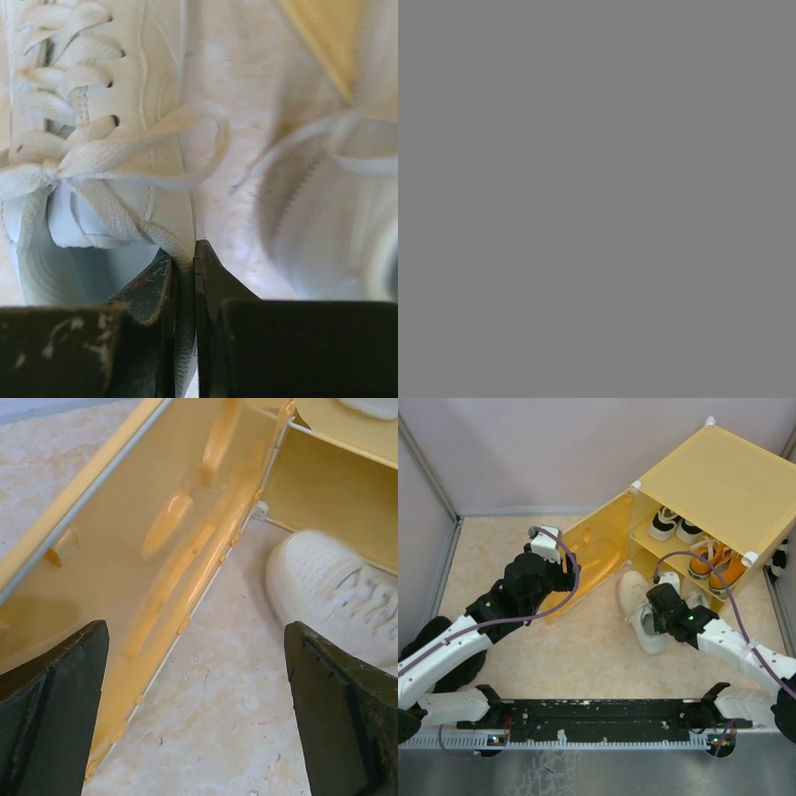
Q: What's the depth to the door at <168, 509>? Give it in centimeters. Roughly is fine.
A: roughly 18 cm
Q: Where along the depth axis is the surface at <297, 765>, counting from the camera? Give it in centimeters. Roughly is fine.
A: roughly 40 cm
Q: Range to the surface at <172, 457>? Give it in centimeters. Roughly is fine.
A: roughly 15 cm
